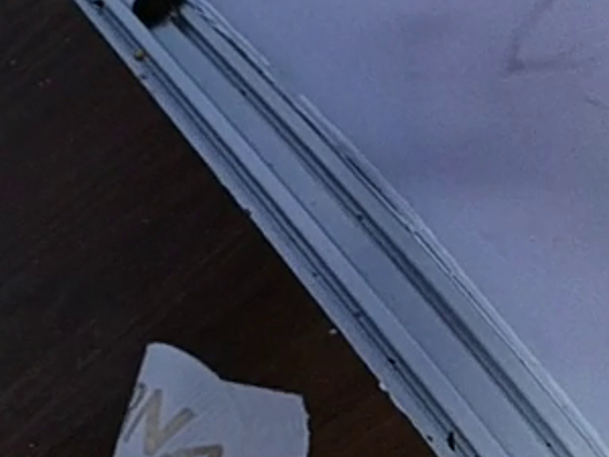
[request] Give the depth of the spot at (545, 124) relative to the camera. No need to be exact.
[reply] Close to 19cm.
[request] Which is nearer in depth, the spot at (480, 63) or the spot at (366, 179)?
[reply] The spot at (480, 63) sits closer.
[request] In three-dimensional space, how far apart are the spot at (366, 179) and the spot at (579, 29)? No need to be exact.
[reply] Around 21cm, point to point.
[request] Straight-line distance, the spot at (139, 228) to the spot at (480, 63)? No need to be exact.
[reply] Close to 21cm.
